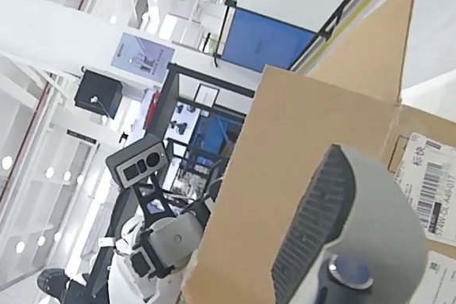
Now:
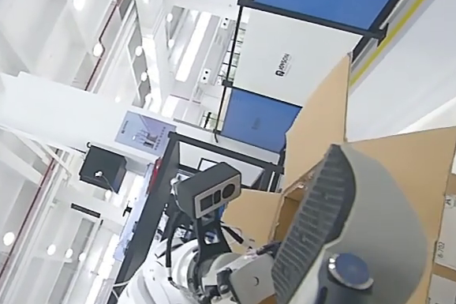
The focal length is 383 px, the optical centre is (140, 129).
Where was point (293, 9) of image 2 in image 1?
out of view
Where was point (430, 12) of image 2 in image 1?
out of view
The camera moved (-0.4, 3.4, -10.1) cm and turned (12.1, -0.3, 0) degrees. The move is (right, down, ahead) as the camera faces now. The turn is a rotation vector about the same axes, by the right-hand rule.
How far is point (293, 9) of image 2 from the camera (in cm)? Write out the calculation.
In image 1: out of view, so can't triangulate
Depth: about 315.2 cm
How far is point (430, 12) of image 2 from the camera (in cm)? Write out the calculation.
In image 1: out of view, so can't triangulate
Depth: about 217.5 cm
